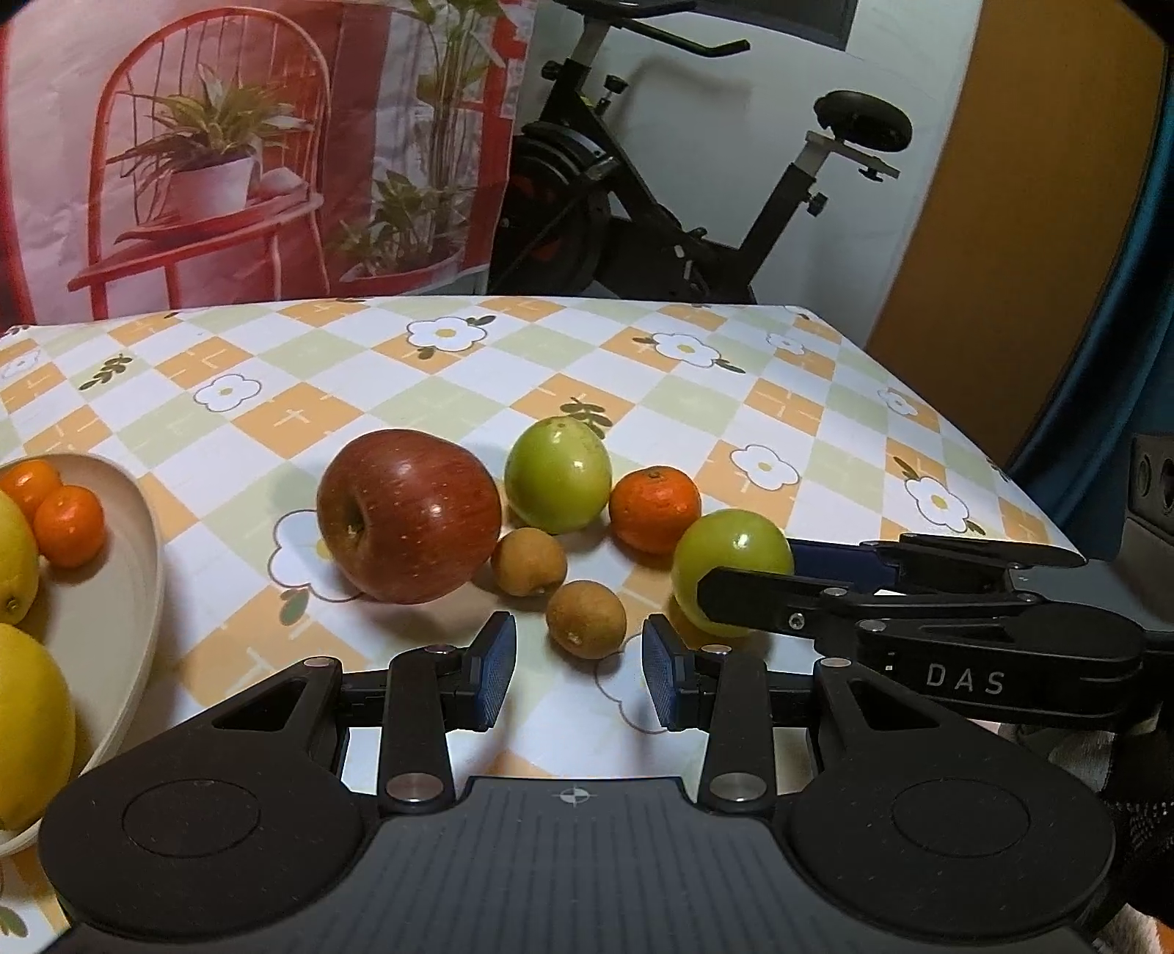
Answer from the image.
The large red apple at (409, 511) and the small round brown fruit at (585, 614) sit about 6.6 cm from each other.
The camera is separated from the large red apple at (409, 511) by 16.5 cm.
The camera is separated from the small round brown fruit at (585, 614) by 18.0 cm.
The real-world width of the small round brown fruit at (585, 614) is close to 2.7 cm.
